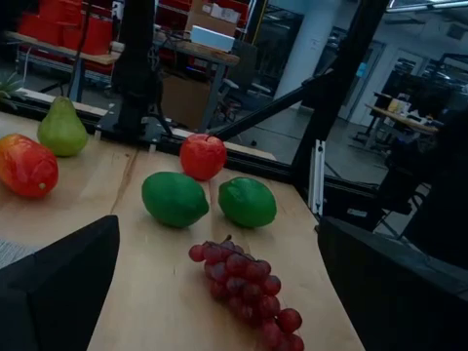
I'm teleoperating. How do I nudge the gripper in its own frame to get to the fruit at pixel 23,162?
Left: 21.1 centimeters, down: 5.1 centimeters, forward: 25.1 centimeters.
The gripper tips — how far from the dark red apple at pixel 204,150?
43.0 centimeters.
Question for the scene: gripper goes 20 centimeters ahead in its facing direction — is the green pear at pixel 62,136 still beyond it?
Yes.
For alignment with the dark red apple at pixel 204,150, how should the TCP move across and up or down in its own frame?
Right: 0.2 centimeters, down: 8.3 centimeters.
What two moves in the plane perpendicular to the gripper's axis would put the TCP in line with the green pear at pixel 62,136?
Left: 21.4 centimeters, down: 4.8 centimeters.
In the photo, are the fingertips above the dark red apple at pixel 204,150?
No.
